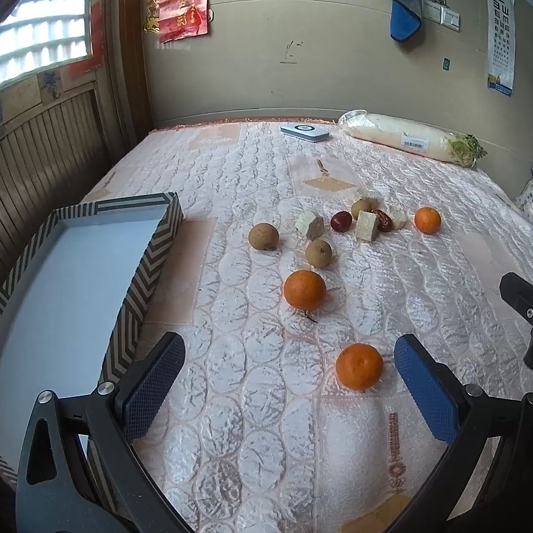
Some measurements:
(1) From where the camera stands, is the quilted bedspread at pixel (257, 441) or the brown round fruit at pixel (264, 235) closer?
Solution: The quilted bedspread
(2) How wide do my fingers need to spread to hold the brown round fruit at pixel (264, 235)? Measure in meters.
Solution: Around 0.028 m
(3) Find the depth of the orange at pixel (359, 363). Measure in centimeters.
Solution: Around 14.9 cm
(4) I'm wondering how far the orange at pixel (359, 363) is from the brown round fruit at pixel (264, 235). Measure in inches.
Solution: Around 5.5 in
